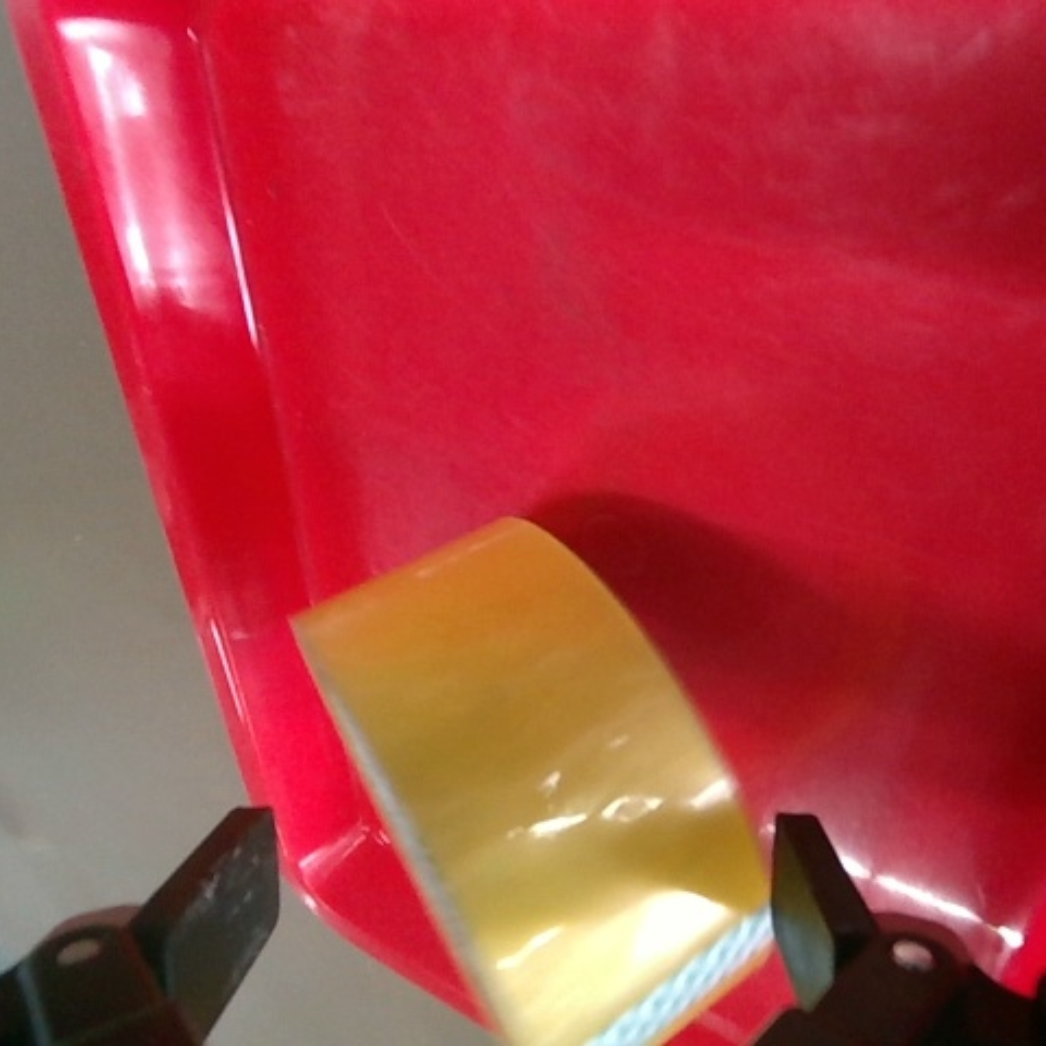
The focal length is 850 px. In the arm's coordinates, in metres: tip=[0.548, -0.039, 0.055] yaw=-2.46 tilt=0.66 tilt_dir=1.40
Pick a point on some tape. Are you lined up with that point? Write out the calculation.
Tape: pixel (541, 763)
Spot straight below the gripper: (534, 833)
Gap right in the image: about 0.007 m
Gap up in the image: about 0.028 m
Image right, in the arm's axes = (cos(yaw), sin(yaw)) = (cos(-2.46), sin(-2.46)) = (-0.777, -0.630)
Image up, in the arm's axes = (-sin(yaw), cos(yaw)) = (0.630, -0.777)
Move = gap right * image right + gap up * image up = 0.007 * (-0.777, -0.630) + 0.028 * (0.630, -0.777) = (0.012, -0.026) m
New position = tip + move = (0.548, -0.039) + (0.012, -0.026) = (0.560, -0.065) m
Distance to move = sqrt(0.012^2 + (-0.026)^2) = 0.029 m
Lined up (within 0.02 m)? 0.029 >= 0.02, so no
